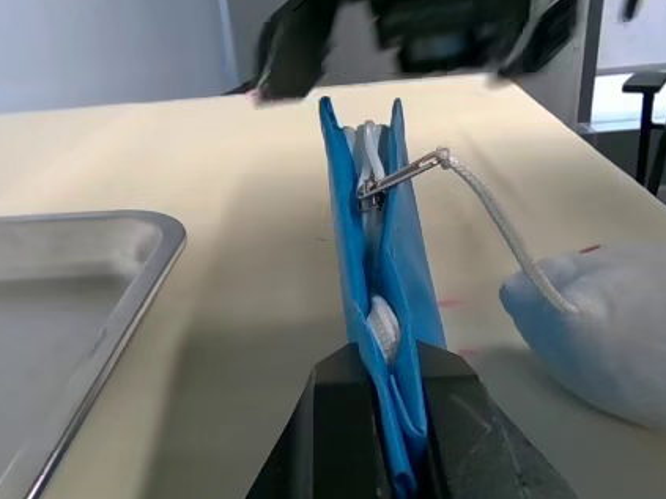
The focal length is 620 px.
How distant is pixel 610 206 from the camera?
1.068 ft

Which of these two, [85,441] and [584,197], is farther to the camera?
[584,197]

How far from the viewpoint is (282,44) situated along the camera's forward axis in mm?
220

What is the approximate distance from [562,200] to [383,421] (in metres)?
0.297

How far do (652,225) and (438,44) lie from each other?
0.490 ft

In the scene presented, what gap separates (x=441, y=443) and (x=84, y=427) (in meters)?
0.167

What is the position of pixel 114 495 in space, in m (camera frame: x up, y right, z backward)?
(-0.069, -0.062, -0.168)

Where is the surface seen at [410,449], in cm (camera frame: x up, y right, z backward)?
(-2.2, 0.9, -6.8)

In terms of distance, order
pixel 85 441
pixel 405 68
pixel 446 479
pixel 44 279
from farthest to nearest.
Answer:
pixel 44 279, pixel 405 68, pixel 85 441, pixel 446 479

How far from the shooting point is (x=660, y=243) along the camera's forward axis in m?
0.282

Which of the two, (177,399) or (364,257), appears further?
(177,399)

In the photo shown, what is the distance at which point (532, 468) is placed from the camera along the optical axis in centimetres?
6.4

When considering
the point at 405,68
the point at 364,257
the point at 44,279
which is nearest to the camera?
the point at 364,257

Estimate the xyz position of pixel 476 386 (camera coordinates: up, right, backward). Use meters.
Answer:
(-0.016, 0.017, -0.074)

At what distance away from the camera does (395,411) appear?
71 millimetres

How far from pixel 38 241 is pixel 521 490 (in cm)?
30.8

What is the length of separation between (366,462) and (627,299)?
0.447 feet

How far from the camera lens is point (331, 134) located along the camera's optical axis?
0.138 m

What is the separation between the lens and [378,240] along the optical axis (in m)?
0.110

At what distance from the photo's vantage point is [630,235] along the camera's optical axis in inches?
11.52

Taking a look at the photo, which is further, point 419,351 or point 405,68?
point 405,68

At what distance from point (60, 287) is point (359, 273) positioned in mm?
241

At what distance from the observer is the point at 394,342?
3.22 inches
